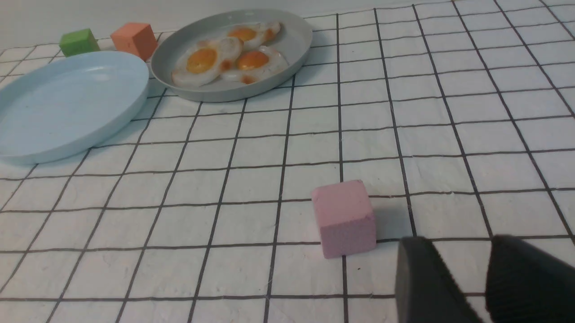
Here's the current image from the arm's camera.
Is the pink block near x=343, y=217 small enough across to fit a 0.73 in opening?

no

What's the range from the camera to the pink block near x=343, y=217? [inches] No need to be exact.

10 in

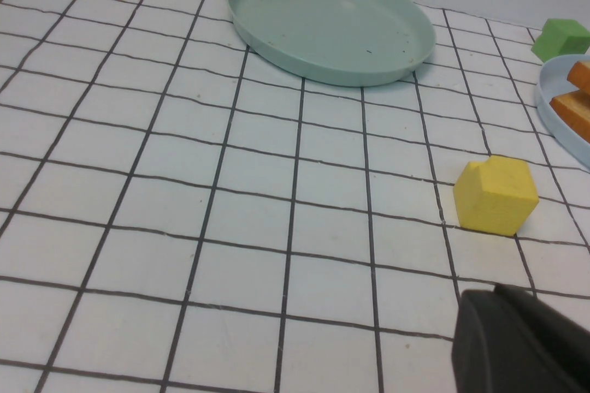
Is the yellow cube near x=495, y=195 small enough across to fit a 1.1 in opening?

no

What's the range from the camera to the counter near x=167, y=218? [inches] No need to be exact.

10 in

